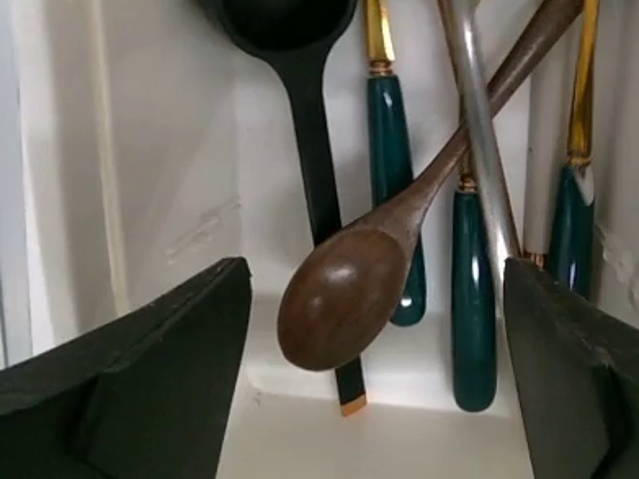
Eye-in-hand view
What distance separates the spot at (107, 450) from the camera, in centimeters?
8 centimeters, roughly.
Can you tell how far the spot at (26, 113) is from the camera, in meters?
Maybe 0.13 meters.
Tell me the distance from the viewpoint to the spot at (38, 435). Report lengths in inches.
Around 3 inches.
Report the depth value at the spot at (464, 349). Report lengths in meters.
Estimated at 0.21 meters.
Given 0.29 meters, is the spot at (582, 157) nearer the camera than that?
Yes.
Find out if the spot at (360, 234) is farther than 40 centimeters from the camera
No.
